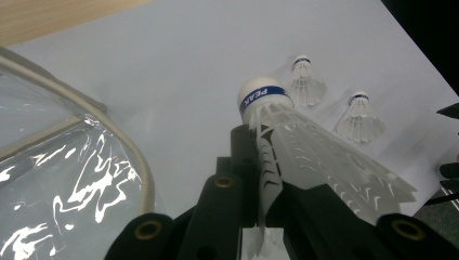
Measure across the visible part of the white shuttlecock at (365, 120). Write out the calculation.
Real size ≈ 5.7 cm
Opposite edges: (347, 111), (383, 129)
Size in pixels = √((383 − 347)² + (129 − 111)²) = 40 px
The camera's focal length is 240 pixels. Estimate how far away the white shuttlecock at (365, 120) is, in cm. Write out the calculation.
Depth = focal length × real size / size in pixels = 240 × 5.7 / 40 = 34.2 cm
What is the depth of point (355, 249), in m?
0.048
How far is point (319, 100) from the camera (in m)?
0.357
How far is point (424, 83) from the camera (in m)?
0.434
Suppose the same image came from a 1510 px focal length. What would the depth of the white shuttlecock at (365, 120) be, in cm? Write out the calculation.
Depth = focal length × real size / size in pixels = 1510 × 5.7 / 40 = 215.2 cm
